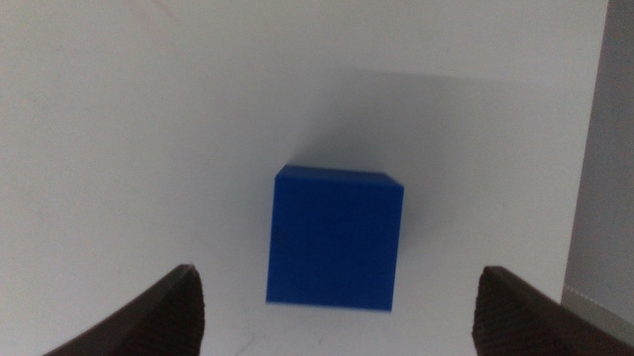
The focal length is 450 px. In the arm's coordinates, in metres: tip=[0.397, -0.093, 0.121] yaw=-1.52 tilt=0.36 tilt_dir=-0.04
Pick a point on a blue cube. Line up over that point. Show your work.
Blue cube: pixel (336, 237)
Going straight down, the gripper lands at: (327, 266)
Offset right in the picture: about 0.003 m
Offset up in the picture: about 0.011 m
Picture right, in the arm's axes = (cos(yaw), sin(yaw)) = (cos(-1.52), sin(-1.52)) = (0.051, -0.999)
Picture up, in the arm's axes = (-sin(yaw), cos(yaw)) = (0.999, 0.051)
Move = offset right * picture right + offset up * picture up = 0.003 * (0.051, -0.999) + 0.011 * (0.999, 0.051) = (0.011, -0.002) m
Goal = tip + move = (0.397, -0.093) + (0.011, -0.002) = (0.408, -0.095) m
Distance to move = sqrt(0.011^2 + (-0.002)^2) = 0.011 m
Lined up before moving (within 0.02 m)? 0.011 < 0.02, so yes
